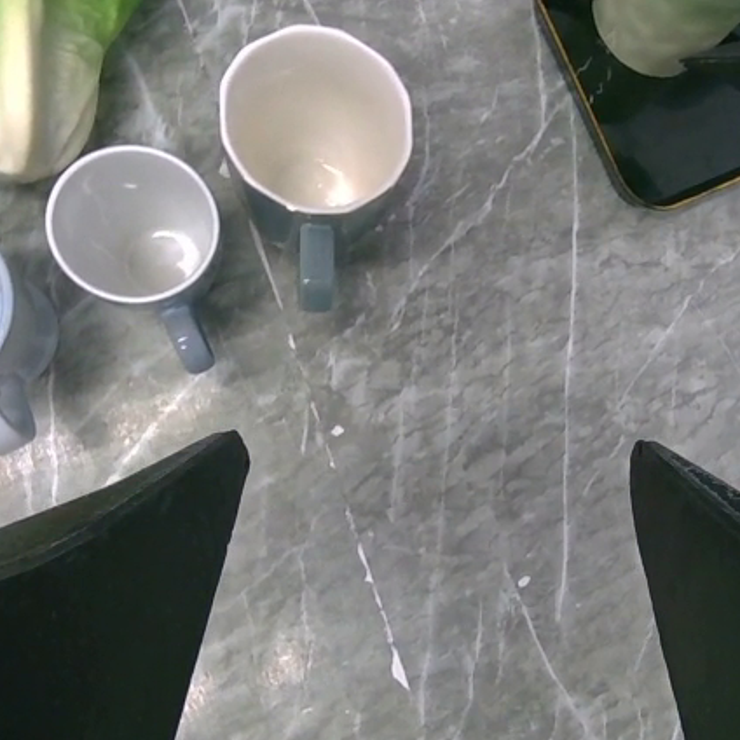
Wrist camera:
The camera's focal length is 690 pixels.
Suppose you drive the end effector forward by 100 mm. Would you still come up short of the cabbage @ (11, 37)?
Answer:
yep
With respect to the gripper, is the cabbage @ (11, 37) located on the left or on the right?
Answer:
Left.
